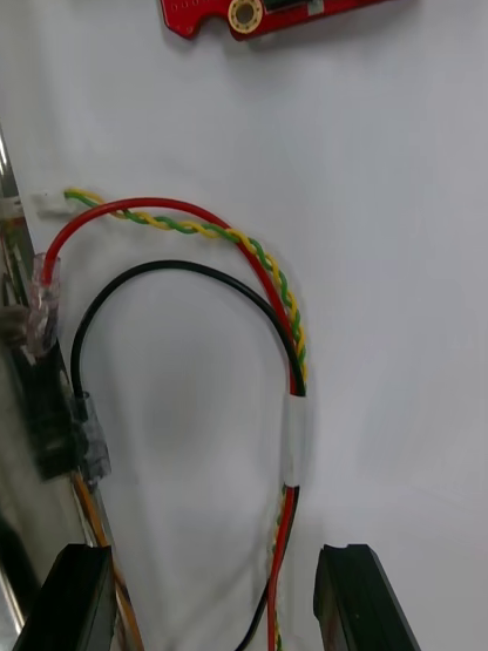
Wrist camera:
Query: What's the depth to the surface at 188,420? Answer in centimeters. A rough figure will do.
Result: 11
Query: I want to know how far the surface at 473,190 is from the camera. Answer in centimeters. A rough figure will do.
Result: 10
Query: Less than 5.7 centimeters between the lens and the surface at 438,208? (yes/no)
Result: No.
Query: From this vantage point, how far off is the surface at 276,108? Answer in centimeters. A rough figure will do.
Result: 9
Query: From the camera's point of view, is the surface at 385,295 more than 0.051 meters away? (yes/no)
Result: Yes.
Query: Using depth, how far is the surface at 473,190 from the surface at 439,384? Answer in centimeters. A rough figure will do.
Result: 4
